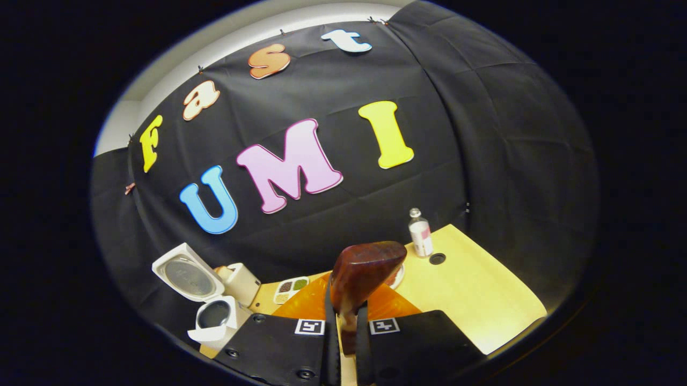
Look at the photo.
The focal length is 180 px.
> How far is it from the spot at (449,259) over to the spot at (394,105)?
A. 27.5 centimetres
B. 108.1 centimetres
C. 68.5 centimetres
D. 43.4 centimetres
C.
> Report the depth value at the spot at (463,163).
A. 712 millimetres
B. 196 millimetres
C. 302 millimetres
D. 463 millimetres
A.
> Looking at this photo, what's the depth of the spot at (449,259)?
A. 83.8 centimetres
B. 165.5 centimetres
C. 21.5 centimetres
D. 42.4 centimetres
D.
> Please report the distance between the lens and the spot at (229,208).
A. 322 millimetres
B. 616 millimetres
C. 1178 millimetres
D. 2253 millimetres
B.
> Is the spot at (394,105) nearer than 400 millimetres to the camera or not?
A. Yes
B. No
B.
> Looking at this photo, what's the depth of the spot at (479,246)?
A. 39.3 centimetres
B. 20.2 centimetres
A.
